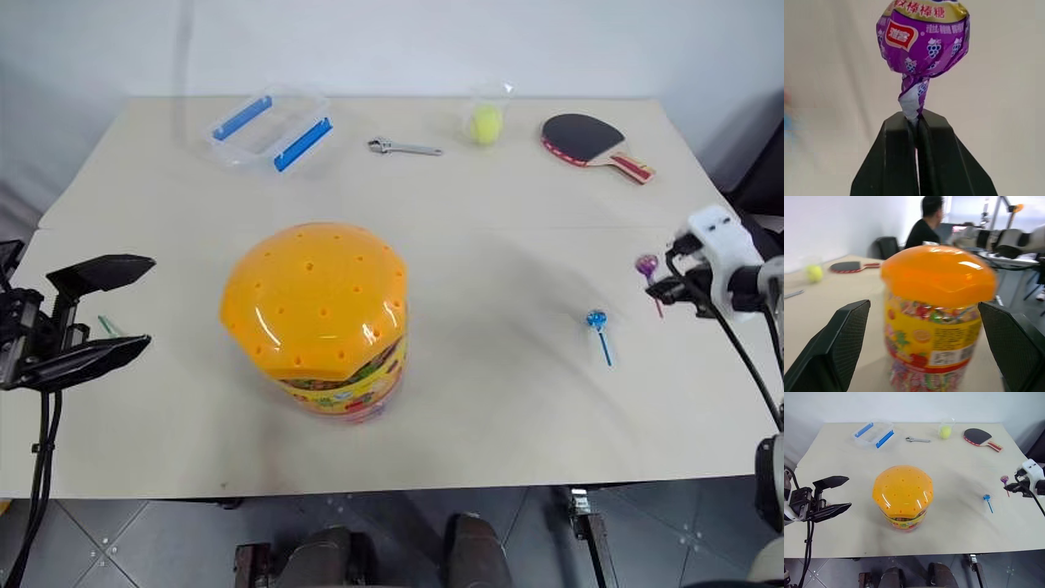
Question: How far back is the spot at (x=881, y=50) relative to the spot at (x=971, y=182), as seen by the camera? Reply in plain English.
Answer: About 0.021 m further away.

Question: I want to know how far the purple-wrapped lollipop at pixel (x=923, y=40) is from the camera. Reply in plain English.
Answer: It's about 0.080 m away.

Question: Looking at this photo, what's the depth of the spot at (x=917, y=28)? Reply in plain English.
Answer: It's about 0.080 m away.

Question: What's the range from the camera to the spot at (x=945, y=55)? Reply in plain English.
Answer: Approximately 0.082 m.

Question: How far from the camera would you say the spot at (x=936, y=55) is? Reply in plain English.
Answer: About 0.081 m from the camera.

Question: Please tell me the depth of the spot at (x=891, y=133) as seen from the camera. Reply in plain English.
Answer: Roughly 0.082 m.

